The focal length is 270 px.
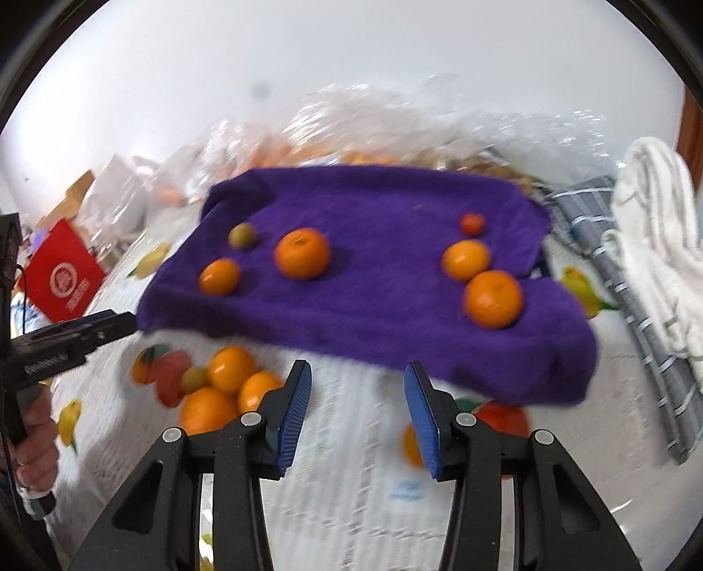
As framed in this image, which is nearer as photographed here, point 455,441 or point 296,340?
point 455,441

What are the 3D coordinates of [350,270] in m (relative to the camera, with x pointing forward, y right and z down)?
(0.223, -0.005, -0.024)

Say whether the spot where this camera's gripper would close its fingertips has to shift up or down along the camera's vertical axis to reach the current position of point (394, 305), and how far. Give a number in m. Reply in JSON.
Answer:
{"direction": "up", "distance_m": 0.031}

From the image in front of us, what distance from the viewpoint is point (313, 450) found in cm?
14.2

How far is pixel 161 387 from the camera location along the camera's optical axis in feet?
0.57

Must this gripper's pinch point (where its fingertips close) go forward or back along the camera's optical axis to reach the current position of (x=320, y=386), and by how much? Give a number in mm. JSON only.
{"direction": "forward", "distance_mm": 39}

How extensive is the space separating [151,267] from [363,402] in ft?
1.02

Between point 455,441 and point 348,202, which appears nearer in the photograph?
point 455,441

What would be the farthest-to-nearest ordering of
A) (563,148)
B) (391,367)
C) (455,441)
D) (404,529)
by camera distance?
(563,148) → (391,367) → (404,529) → (455,441)

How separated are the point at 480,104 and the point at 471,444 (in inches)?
13.15

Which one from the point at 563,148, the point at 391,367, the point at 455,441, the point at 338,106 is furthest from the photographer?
the point at 338,106

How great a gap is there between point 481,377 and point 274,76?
0.47 metres

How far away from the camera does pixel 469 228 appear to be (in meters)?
0.23

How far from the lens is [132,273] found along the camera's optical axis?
27.6 centimetres

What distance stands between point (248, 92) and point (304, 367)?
456mm

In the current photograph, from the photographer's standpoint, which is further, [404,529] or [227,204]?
[227,204]

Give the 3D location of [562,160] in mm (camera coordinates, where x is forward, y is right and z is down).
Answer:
(225, 248, -166)

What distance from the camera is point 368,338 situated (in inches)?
6.12

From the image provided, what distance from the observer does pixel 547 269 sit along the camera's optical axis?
0.17m

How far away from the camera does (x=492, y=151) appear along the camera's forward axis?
0.27 meters

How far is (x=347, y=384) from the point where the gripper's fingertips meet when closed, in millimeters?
43

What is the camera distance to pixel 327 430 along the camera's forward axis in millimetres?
150

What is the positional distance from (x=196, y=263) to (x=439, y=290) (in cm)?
22.2

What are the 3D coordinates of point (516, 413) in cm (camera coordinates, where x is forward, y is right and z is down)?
(13.9, 10.1, 7.2)

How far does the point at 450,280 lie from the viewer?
20.6 cm

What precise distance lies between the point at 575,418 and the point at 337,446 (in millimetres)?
161

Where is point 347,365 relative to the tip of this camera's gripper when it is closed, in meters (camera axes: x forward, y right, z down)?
(0.046, -0.007, 0.008)
